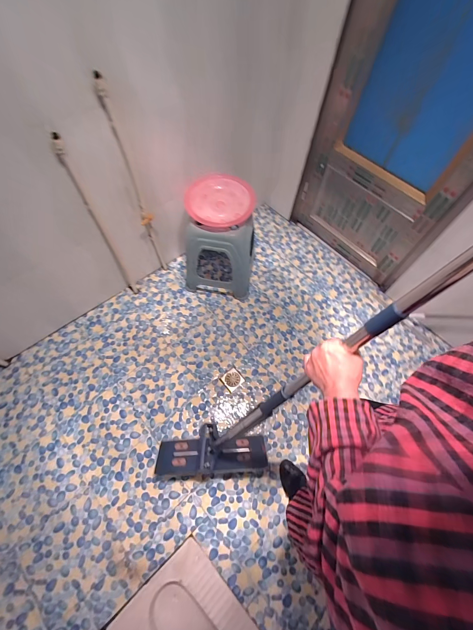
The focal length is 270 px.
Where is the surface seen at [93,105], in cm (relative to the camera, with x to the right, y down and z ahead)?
(-46.1, -67.4, 85.7)

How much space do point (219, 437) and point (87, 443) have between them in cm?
60.7

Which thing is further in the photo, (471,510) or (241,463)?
(241,463)

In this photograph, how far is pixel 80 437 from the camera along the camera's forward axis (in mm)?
1180

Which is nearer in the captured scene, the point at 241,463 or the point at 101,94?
the point at 101,94

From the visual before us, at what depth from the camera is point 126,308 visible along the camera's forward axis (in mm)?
1484

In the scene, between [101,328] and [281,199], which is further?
[281,199]

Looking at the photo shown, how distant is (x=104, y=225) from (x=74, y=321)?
581 millimetres

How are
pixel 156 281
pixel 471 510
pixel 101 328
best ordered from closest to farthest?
1. pixel 471 510
2. pixel 101 328
3. pixel 156 281

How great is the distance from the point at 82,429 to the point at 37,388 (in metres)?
0.313

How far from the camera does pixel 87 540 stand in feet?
3.340

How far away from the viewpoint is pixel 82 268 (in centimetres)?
126.7

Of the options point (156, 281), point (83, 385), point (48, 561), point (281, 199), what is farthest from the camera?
point (281, 199)

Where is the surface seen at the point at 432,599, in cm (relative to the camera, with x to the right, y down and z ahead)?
(7.4, 10.7, 10.0)

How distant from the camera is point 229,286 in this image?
4.880ft

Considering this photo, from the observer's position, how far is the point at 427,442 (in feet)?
0.508

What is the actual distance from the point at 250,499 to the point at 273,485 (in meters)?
0.111

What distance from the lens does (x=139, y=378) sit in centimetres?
130.5

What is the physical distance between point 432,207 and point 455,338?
699 millimetres

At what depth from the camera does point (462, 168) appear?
3.328 feet

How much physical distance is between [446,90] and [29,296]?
1.867 meters

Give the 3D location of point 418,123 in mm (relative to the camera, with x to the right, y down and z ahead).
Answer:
(729, -767, 1066)

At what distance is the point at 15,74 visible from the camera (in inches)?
27.39
